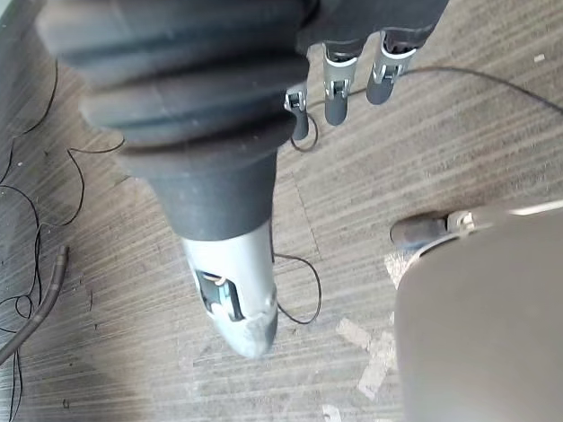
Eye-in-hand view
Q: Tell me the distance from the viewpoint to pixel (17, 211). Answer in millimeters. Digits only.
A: 1126
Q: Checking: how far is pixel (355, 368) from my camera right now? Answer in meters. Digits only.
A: 0.600
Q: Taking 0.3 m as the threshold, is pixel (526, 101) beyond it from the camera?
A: Yes
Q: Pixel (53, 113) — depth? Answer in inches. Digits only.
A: 43.7
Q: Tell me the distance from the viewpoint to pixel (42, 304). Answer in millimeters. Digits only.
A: 953
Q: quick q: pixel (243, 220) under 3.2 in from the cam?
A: Yes
